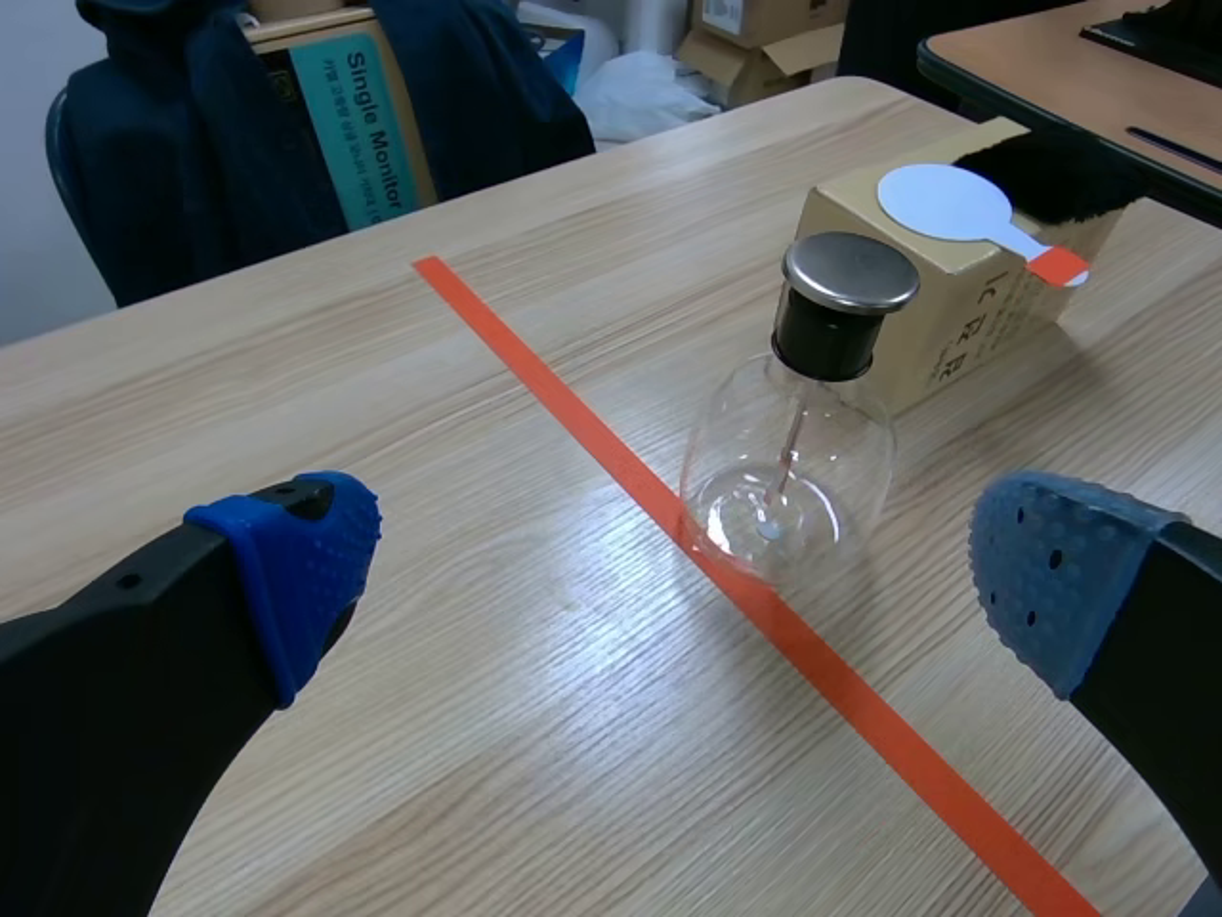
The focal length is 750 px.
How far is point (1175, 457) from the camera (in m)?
0.423
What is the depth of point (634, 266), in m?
0.525
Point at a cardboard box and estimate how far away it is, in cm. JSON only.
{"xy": [333, 67], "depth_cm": 53.7}
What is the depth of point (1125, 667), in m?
0.081
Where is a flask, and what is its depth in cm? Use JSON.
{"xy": [791, 447], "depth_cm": 31.1}
